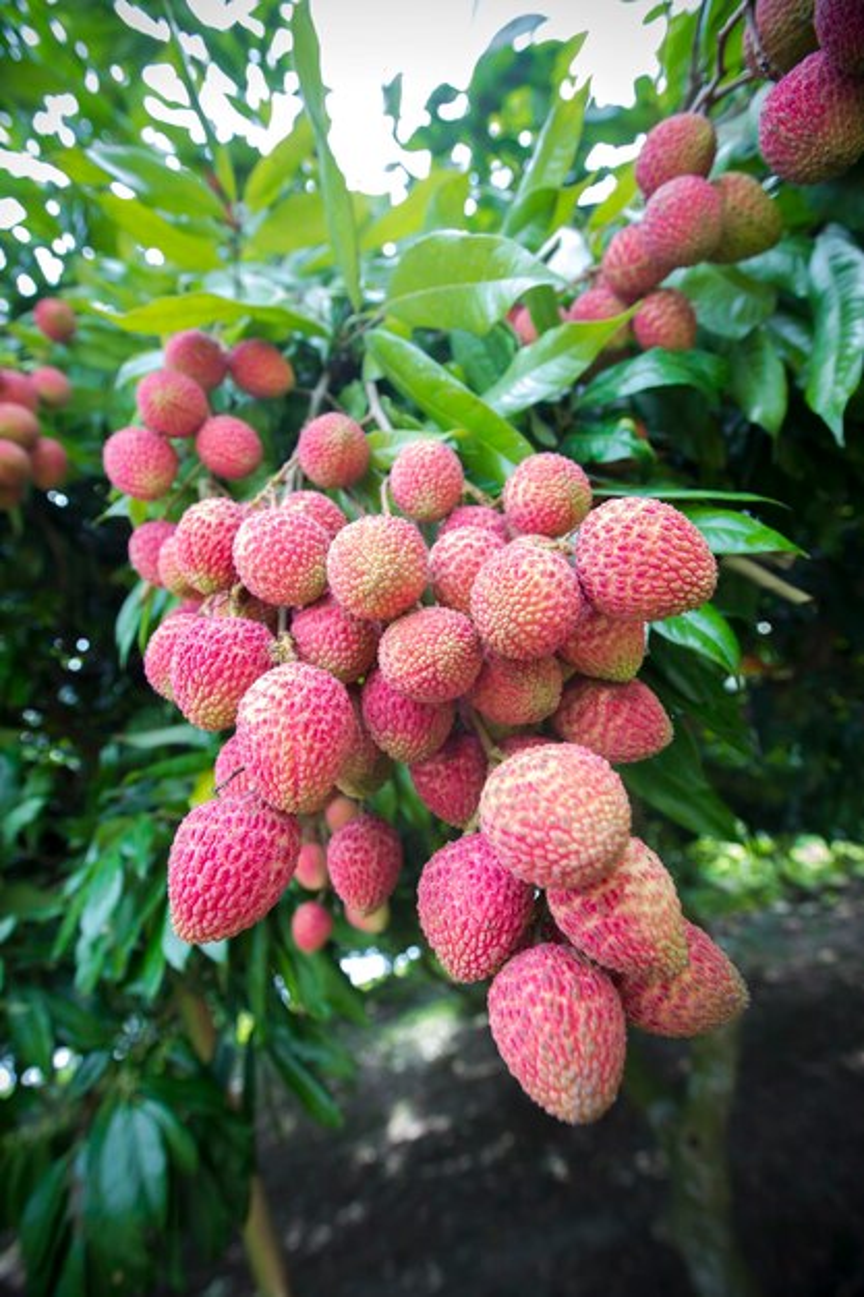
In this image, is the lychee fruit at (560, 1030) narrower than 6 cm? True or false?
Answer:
True
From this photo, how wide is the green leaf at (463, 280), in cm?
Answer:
Around 3 cm
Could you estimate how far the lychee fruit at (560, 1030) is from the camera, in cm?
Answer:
Around 18 cm
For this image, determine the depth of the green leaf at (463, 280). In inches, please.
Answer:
Around 11 in
